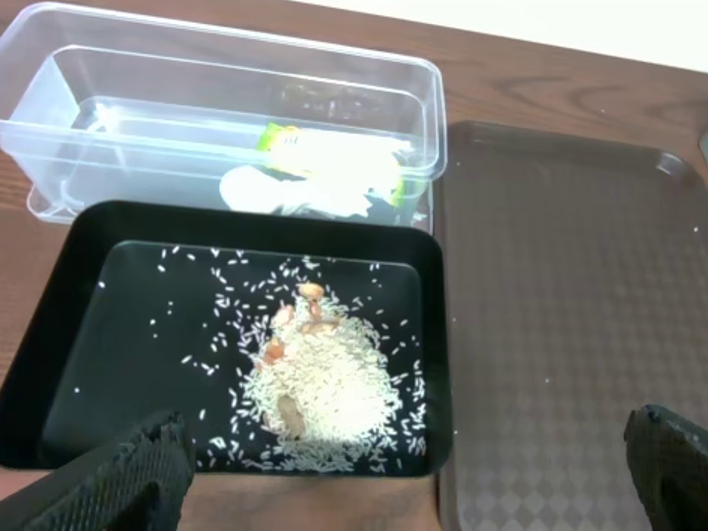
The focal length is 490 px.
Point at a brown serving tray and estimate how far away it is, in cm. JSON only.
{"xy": [605, 325], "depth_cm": 42.4}
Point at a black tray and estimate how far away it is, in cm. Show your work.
Position in the image: (96, 372)
Edge pixels: (217, 471), (222, 212)
Apparent size = sqrt((222 - 217)^2 + (471 - 212)^2) = 259 px
Real size ≈ 18.5 cm
Distance from the camera = focal length * real size / apparent size = 490 * 18.5 / 259 = 35.0 cm
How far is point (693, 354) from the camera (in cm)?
42.3
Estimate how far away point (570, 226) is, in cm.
47.6
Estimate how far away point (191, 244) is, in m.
0.395
